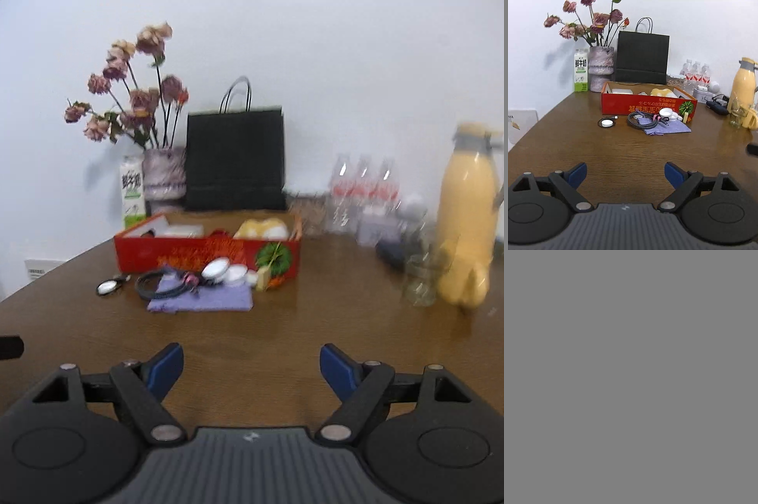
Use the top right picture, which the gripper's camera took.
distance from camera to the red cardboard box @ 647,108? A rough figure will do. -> Approximately 456 millimetres.
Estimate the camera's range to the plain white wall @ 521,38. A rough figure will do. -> Approximately 612 millimetres.
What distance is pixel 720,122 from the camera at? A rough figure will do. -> Approximately 497 millimetres.
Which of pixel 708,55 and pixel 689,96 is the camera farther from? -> Pixel 708,55.
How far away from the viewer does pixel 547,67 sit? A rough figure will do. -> Approximately 731 millimetres.
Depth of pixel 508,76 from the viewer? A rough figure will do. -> Approximately 715 millimetres.
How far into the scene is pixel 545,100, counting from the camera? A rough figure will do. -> Approximately 824 millimetres.
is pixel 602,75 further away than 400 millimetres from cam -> Yes.
